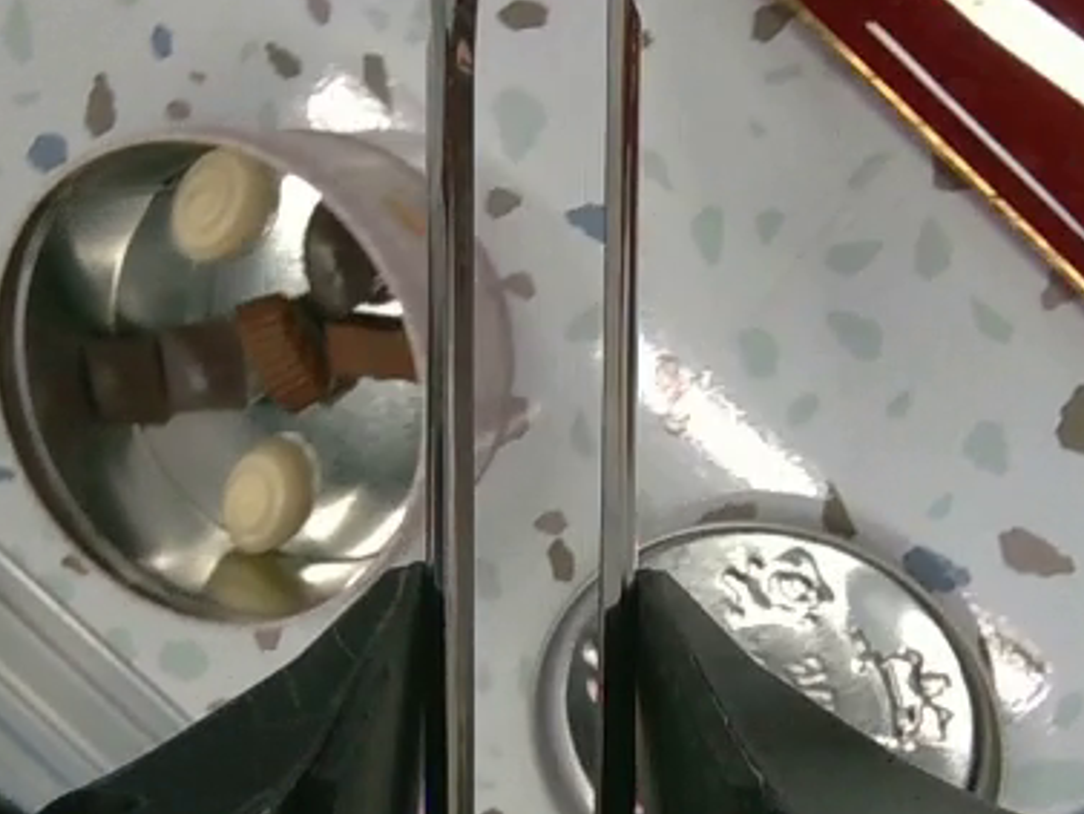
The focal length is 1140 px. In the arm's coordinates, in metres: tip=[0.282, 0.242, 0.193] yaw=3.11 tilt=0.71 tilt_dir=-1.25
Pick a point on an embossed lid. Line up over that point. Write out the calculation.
Embossed lid: at (826, 616)
Where the gripper would land: (719, 386)
Gap right in the image ≈ 0.033 m
Gap up in the image ≈ -0.066 m
Image right, in the arm's axes = (cos(yaw), sin(yaw)) = (cos(3.11), sin(3.11)) = (-1.000, 0.032)
Image up, in the arm's axes = (-sin(yaw), cos(yaw)) = (-0.032, -1.000)
Move = gap right * image right + gap up * image up = 0.033 * (-1.000, 0.032) + (-0.066) * (-0.032, -1.000) = (-0.031, 0.067) m
Goal = tip + move = (0.282, 0.242) + (-0.031, 0.067) = (0.251, 0.309) m
Distance to move = sqrt((-0.031)^2 + 0.067^2) = 0.074 m
Already lined up (within 0.02 m)? 0.074 >= 0.02, so no
